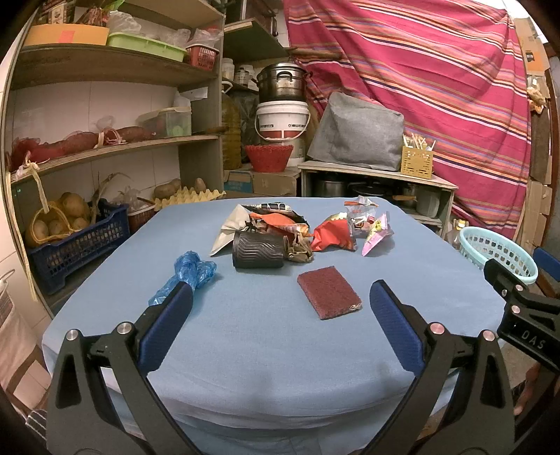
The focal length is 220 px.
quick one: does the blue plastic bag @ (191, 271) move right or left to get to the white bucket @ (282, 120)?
right
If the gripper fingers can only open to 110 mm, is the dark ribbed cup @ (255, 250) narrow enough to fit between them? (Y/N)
Y
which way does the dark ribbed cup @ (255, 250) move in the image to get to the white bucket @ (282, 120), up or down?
up
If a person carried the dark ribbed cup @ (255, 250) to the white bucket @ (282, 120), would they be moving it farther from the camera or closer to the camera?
farther
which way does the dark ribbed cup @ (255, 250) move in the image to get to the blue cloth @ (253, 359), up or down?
down
